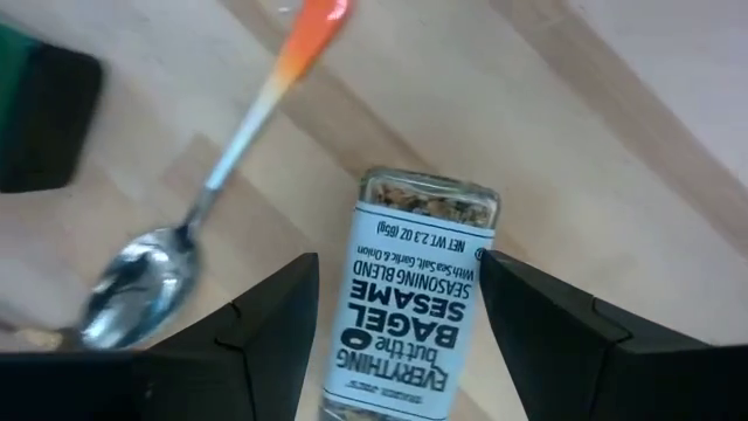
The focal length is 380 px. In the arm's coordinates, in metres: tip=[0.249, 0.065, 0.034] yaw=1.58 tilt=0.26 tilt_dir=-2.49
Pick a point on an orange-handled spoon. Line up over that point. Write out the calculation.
Orange-handled spoon: pixel (234, 152)
Where the gripper would land: (409, 271)
Gap right in the image ≈ -0.074 m
Gap up in the image ≈ 0.033 m
Image right, in the arm's axes = (cos(yaw), sin(yaw)) = (cos(1.58), sin(1.58)) = (-0.009, 1.000)
Image up, in the arm's axes = (-sin(yaw), cos(yaw)) = (-1.000, -0.009)
Move = gap right * image right + gap up * image up = -0.074 * (-0.009, 1.000) + 0.033 * (-1.000, -0.009) = (-0.032, -0.074) m
Goal = tip + move = (0.249, 0.065) + (-0.032, -0.074) = (0.217, -0.009) m
Length of the move = sqrt((-0.032)^2 + (-0.074)^2) = 0.081 m
Lined up already (within 0.02 m)? 0.081 >= 0.02, so no
